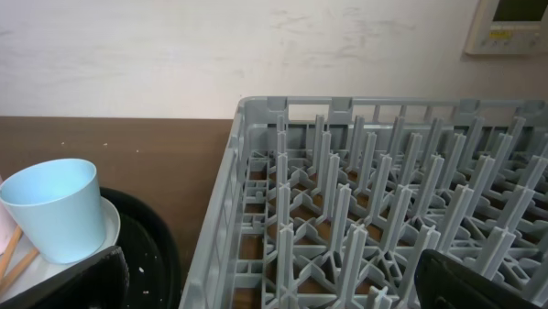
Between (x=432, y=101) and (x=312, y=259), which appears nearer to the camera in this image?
(x=312, y=259)

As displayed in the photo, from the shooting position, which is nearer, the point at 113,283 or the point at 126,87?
the point at 113,283

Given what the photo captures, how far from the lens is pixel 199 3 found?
0.523m

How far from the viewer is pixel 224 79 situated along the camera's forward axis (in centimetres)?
59.1

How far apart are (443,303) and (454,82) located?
2.028ft

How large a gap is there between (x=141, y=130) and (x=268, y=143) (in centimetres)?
28.0

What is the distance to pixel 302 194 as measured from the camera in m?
0.375

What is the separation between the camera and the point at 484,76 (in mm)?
580

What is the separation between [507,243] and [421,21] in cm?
44.7

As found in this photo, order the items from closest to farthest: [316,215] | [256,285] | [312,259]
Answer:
[256,285] → [312,259] → [316,215]

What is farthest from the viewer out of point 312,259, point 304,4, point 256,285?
point 304,4

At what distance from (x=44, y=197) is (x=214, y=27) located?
1.295ft

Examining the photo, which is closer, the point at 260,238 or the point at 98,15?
the point at 260,238

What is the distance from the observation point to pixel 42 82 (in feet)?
1.968

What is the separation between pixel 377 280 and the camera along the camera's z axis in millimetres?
270

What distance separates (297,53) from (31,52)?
52.4 cm

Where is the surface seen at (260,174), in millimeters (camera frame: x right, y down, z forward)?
(-20, 29, 433)

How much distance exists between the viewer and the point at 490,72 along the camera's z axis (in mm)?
576

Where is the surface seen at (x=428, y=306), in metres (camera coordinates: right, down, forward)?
(0.046, 0.045, 0.089)

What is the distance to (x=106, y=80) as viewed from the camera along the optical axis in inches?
23.48

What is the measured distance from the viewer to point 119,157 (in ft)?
1.612

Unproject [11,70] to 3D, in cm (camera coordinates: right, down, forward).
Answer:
(-53.7, -17.3, 58.9)
